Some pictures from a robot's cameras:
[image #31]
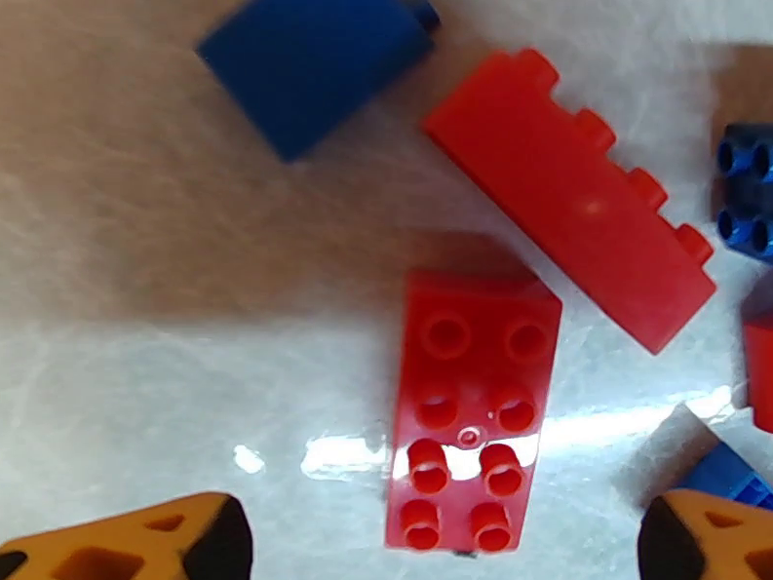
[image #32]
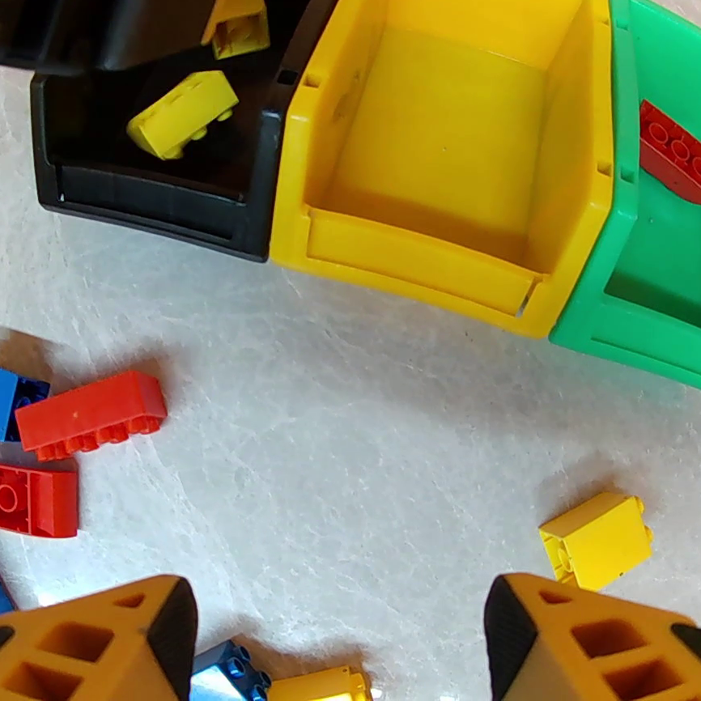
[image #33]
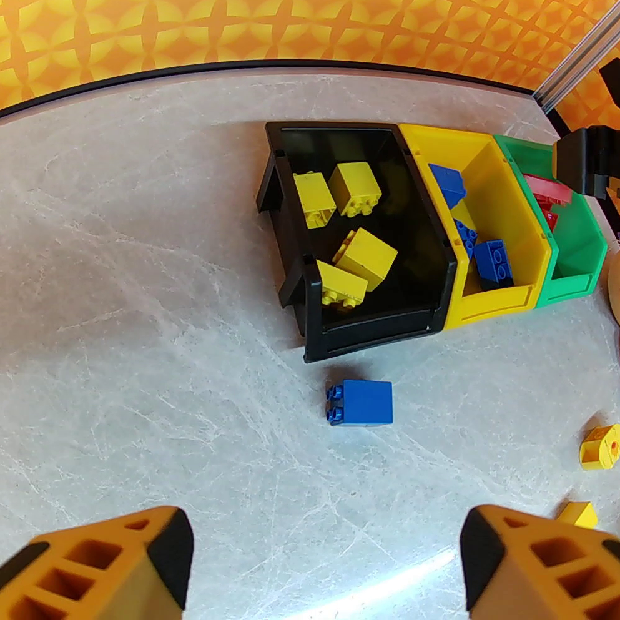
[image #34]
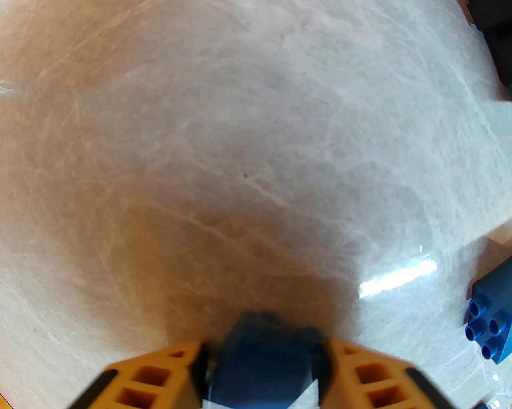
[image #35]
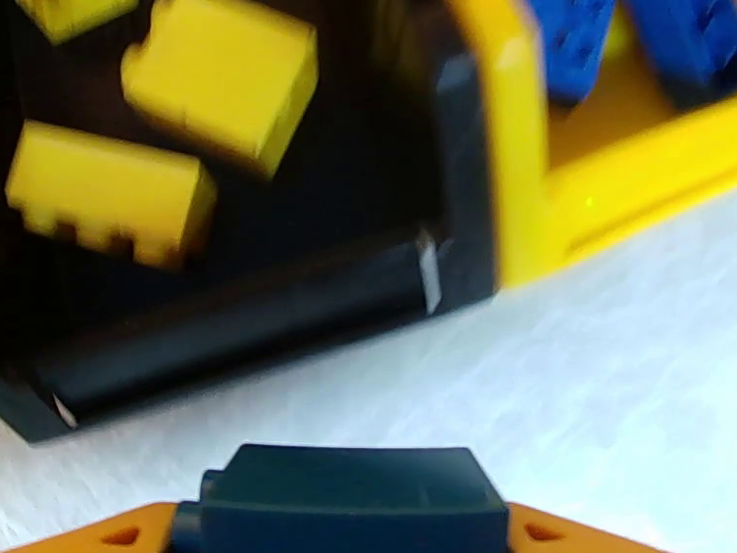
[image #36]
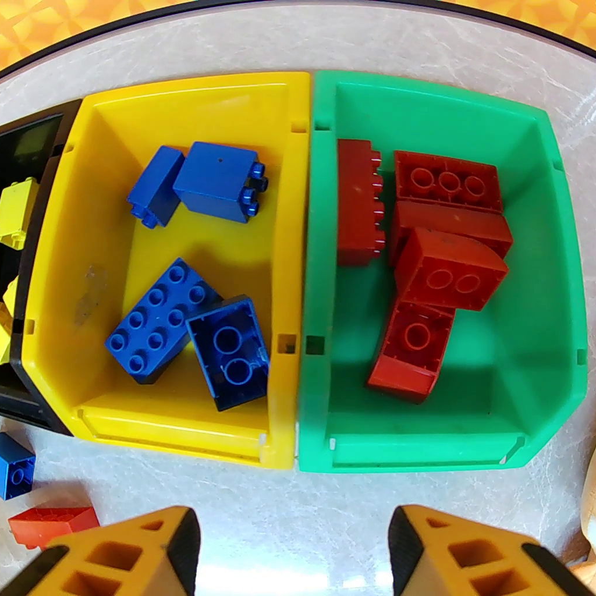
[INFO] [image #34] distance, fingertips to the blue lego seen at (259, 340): 2.0 centimeters
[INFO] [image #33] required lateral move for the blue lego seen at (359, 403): right
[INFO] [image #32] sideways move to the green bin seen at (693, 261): right by 20.0 centimeters
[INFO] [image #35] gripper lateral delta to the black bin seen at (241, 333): left by 0.9 centimeters
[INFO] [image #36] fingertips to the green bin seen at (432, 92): 17.3 centimeters
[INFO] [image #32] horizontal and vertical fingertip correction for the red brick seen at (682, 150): right by 19.6 centimeters and up by 5.7 centimeters
